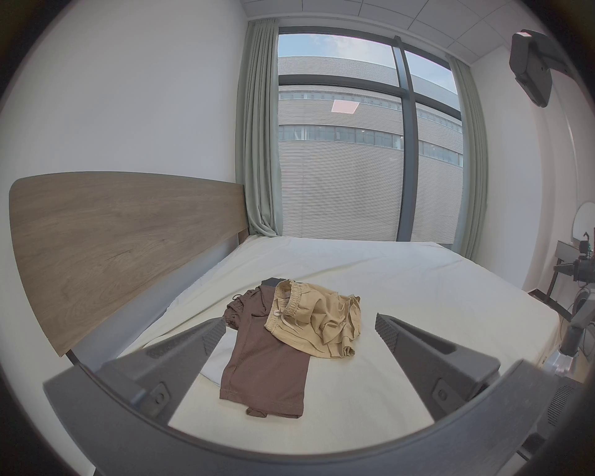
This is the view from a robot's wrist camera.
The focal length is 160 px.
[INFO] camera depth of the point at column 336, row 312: 0.46 meters
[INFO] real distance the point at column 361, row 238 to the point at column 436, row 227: 0.89 meters
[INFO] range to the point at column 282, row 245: 1.23 meters
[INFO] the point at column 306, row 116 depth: 1.31 meters
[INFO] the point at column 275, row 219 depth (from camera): 1.43 meters
